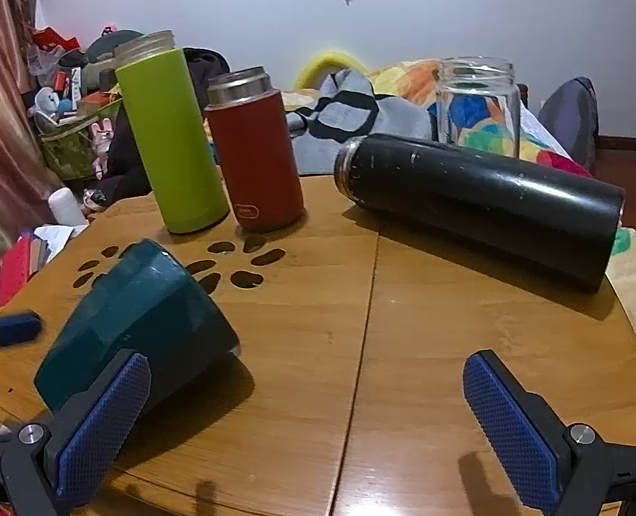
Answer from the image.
- the red flask at [258, 151] camera depth: 26.8 cm
- which farther pixel [319, 456] or pixel [471, 393]: pixel [319, 456]
- distance from the red flask at [258, 151] to the cup at [143, 321]: 16.9 cm
- measured distance the black flask at [481, 206] to pixel [471, 393]: 13.2 cm
- the table at [433, 333] ↔ pixel [319, 456] distance: 8.8 cm
- the green bottle at [170, 139] distance from viewpoint: 28.6 cm
